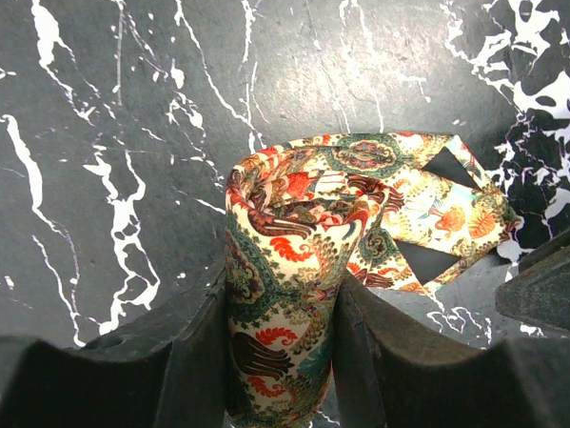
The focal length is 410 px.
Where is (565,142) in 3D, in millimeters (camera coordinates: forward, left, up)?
(198, -137, 35)

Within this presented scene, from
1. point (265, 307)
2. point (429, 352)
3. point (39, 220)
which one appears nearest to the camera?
point (429, 352)

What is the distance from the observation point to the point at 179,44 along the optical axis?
0.654 ft

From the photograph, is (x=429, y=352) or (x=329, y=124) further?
(x=329, y=124)

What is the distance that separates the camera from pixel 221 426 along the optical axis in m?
0.112

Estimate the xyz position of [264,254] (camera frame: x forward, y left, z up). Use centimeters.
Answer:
(10.1, 0.5, -1.0)

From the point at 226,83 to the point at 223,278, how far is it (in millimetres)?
116

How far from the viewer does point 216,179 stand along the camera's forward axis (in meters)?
0.210

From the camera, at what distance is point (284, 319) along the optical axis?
0.109 meters

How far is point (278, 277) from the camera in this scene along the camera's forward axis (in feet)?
0.338

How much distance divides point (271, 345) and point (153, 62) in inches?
6.06

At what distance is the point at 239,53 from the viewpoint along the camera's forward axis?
19.9 cm

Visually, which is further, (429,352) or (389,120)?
(389,120)

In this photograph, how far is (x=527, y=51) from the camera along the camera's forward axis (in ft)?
0.630

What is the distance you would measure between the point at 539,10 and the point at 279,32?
12.1 centimetres

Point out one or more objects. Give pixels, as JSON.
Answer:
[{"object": "tie", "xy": [300, 224]}]

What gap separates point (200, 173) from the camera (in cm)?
21.0

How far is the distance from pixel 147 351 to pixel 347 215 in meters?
0.067
